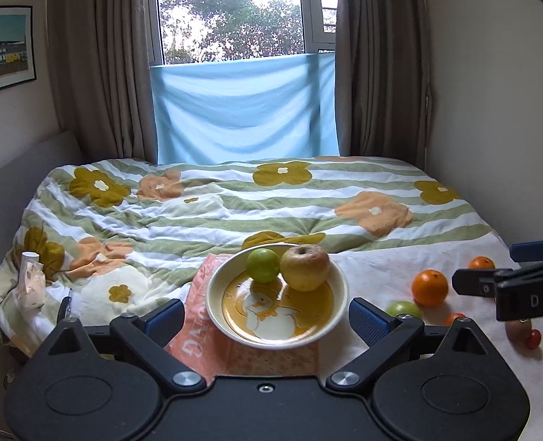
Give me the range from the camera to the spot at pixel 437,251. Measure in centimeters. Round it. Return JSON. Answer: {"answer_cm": 45}
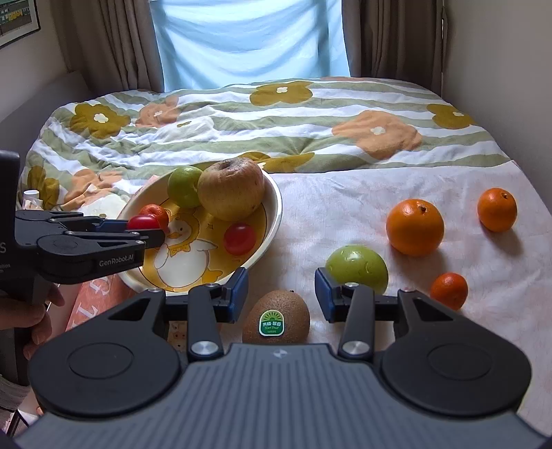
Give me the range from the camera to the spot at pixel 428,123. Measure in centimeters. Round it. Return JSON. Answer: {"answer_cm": 77}
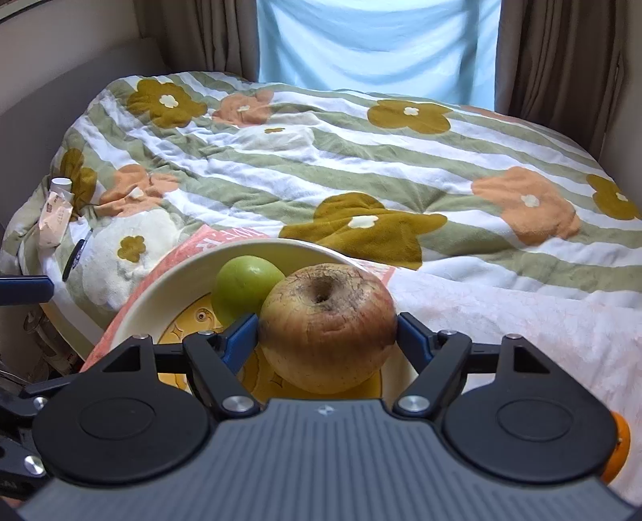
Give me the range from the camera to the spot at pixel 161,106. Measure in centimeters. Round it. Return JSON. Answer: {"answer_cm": 86}
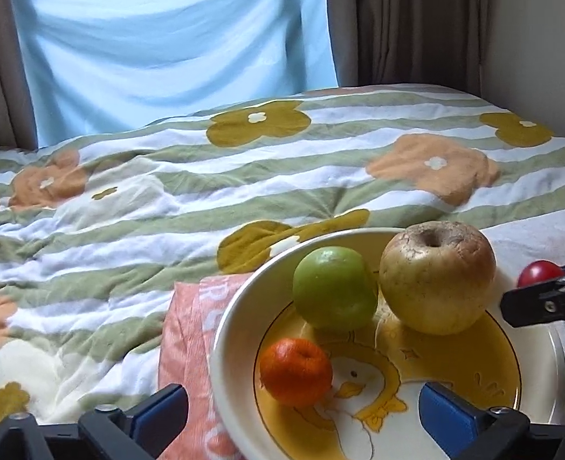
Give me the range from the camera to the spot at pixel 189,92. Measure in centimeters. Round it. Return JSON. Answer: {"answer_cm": 138}
